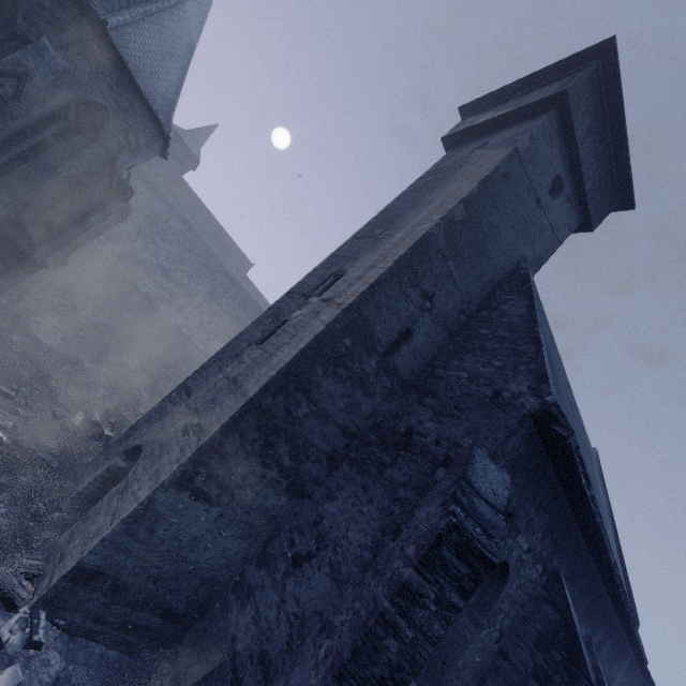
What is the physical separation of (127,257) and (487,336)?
2279cm

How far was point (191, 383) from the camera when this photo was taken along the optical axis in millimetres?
7922

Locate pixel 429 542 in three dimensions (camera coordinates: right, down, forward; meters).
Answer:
(1.01, 2.34, 4.02)

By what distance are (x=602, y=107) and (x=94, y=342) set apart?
19839mm

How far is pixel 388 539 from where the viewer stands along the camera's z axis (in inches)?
206

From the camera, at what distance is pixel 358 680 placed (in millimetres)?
3506

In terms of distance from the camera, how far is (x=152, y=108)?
994 centimetres

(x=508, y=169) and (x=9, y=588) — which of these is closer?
(x=9, y=588)

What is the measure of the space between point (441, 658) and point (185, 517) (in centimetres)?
518

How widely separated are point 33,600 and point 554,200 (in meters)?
12.8

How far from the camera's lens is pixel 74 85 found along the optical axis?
8.53 meters

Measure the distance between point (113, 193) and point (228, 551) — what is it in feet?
33.1

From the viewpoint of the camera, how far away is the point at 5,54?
304 inches

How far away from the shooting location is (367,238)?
8.77 m

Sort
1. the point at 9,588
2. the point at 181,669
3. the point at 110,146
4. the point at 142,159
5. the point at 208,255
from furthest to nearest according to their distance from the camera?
the point at 208,255 > the point at 142,159 > the point at 110,146 > the point at 181,669 > the point at 9,588

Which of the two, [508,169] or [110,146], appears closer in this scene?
[508,169]

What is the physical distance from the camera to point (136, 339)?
883 inches

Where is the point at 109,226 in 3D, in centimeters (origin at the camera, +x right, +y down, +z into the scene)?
(-883, -440, 1298)

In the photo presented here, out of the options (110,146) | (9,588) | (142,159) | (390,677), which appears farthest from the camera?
(142,159)

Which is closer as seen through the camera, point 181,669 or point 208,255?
point 181,669

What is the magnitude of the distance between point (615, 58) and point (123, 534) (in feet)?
45.3

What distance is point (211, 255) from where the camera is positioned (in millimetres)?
29031

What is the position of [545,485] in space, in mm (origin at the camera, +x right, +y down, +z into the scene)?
(3728, 2620, 6328)
